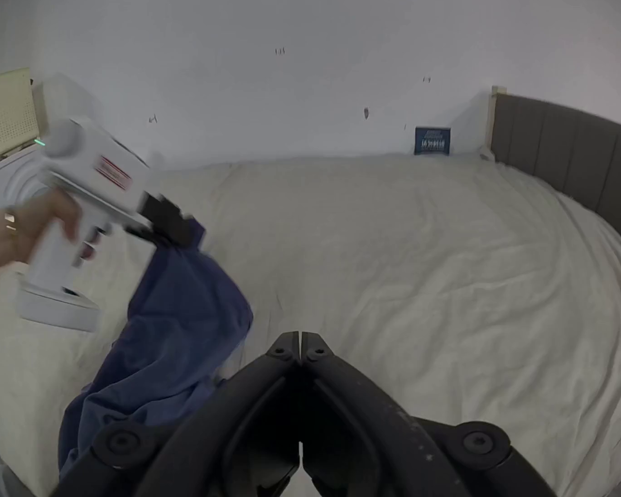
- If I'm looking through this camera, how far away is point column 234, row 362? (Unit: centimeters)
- Maybe 29.6 cm.
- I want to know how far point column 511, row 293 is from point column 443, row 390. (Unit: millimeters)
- Straight line: 209 mm.
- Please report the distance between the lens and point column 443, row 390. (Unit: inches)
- Maybe 9.5 in.
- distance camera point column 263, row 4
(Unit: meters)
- Around 0.695 m.
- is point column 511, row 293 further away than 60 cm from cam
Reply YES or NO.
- NO.
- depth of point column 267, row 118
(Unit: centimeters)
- Roughly 97.7 cm from the viewpoint.
